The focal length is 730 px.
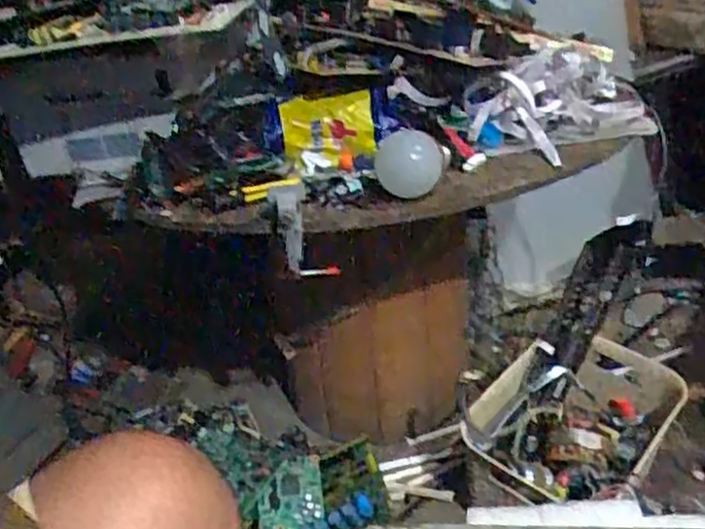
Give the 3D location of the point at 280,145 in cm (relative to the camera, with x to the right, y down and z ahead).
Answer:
(-7.6, -12.5, 77.1)

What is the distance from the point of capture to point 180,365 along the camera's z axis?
1276 mm

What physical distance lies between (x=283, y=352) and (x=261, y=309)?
0.231 feet

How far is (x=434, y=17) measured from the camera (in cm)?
87.1

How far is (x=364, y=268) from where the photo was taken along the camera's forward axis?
0.954 metres

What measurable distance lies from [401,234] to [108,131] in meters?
0.371

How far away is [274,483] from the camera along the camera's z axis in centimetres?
93.5

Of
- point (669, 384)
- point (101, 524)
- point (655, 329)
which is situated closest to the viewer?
point (101, 524)

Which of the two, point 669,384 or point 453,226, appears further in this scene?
point 453,226

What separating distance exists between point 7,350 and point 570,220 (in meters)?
1.029

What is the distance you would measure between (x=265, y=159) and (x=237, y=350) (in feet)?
1.582

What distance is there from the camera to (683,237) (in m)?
1.687

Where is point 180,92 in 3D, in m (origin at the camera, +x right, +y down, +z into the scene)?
(-0.185, -0.185, 0.788)

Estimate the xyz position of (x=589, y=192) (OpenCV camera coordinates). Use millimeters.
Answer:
(396, -121, 1224)

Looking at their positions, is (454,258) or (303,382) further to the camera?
(454,258)

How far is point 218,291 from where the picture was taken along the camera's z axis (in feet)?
3.544

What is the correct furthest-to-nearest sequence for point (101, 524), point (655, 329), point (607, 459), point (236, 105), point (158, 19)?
point (655, 329) > point (607, 459) > point (236, 105) > point (158, 19) > point (101, 524)

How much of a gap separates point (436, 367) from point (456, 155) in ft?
1.220

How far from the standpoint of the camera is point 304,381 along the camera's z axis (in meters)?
1.092

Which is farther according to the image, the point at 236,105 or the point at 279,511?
the point at 279,511

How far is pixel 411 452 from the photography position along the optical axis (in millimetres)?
1056

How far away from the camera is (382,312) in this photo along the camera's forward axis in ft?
3.215

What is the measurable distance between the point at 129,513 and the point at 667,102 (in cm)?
160.2
